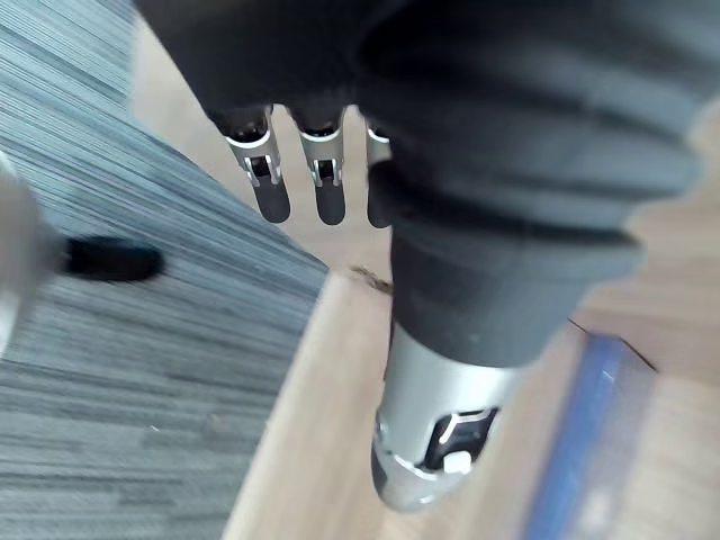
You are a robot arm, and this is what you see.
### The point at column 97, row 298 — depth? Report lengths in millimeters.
Roughly 512 millimeters from the viewpoint.

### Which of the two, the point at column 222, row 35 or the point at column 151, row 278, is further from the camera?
Farther: the point at column 151, row 278

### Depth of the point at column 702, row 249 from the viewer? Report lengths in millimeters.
It's 189 millimeters away.

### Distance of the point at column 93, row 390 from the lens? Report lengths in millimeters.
That's 518 millimeters.

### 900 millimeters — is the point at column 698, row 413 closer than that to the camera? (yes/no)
Yes

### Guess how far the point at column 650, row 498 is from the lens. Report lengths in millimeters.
Around 494 millimeters.

